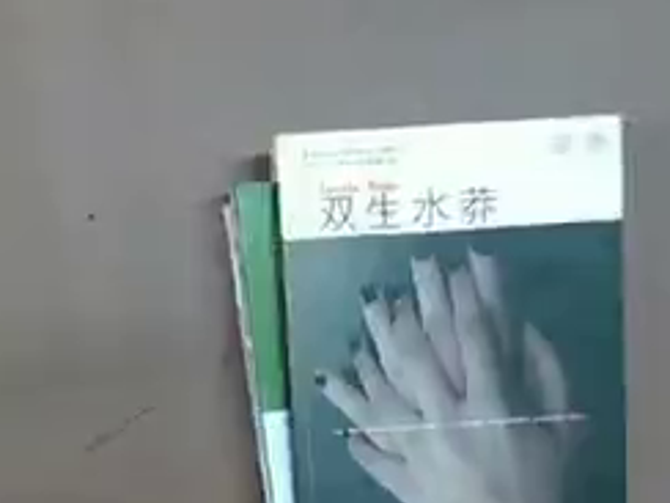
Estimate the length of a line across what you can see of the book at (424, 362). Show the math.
Real size ≈ 16.4 cm
Edges: (286, 364), (621, 361)
Size in pixels = √((621 - 286)² + (364 - 361)²) = 335 px
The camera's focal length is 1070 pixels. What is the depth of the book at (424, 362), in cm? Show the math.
Distance from the camera = focal length · real size / size in pixels = 1070 · 16.4 / 335 = 52.4 cm
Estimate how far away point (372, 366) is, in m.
0.52
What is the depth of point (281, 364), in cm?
52.9
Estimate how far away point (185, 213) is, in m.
0.56
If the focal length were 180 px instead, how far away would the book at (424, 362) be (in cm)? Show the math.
Distance from the camera = focal length · real size / size in pixels = 180 · 16.4 / 335 = 8.8 cm
